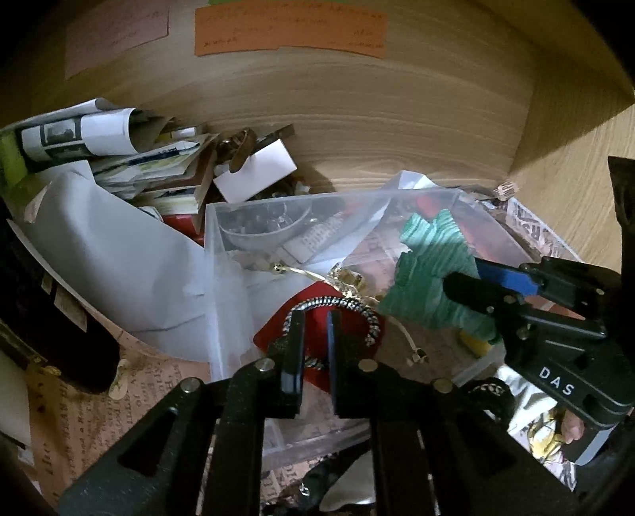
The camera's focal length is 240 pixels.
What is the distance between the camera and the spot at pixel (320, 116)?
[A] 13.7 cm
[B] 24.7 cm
B
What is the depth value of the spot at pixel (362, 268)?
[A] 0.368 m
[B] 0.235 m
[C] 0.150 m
B
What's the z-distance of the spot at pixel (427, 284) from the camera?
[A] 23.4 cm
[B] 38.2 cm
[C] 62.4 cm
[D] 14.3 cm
D
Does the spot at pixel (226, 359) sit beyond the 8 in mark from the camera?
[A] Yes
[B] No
B
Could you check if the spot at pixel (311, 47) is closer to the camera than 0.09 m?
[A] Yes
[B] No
B
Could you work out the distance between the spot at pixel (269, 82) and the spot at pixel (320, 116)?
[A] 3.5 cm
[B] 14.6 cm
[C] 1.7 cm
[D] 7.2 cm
D
